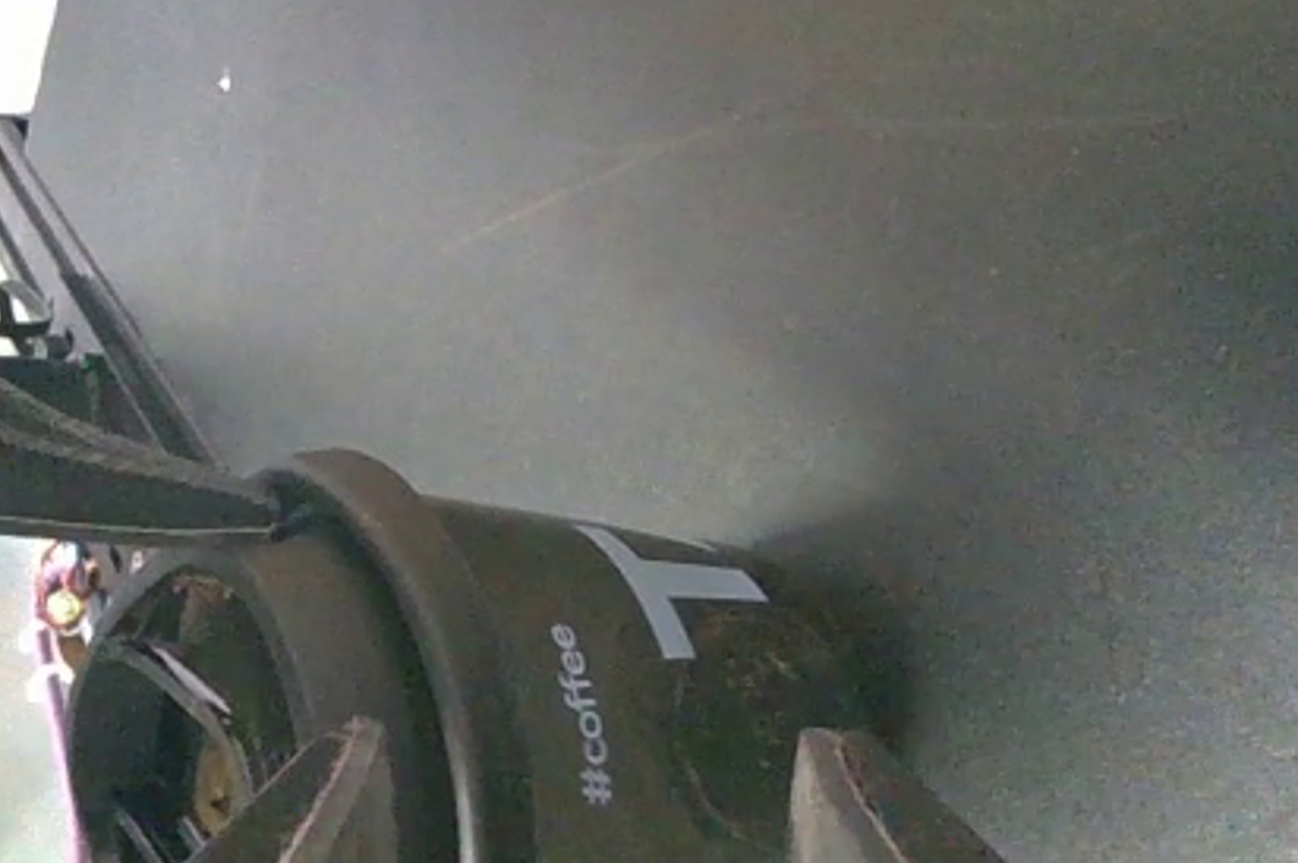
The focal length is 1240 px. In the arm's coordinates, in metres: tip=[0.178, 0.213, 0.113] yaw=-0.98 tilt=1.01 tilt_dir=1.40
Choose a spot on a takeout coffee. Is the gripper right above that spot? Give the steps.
Takeout coffee: pixel (650, 707)
Going straight down, the gripper lands at: (1209, 698)
Offset right in the image ≈ -0.042 m
Offset up in the image ≈ 0.000 m
Image right, in the arm's axes = (cos(yaw), sin(yaw)) = (cos(-0.98), sin(-0.98)) = (0.557, -0.830)
Image up, in the arm's axes = (-sin(yaw), cos(yaw)) = (0.830, 0.557)
Move = offset right × image right + offset up × image up = -0.042 × (0.557, -0.830) + 0.000 × (0.830, 0.557) = (-0.023, 0.035) m
Target = tip + move = (0.178, 0.213) + (-0.023, 0.035) = (0.155, 0.248) m
Length of the move = √((-0.023)² + 0.035²) = 0.042 m
Lined up (within 0.02 m)? 0.042 ≥ 0.02, so no
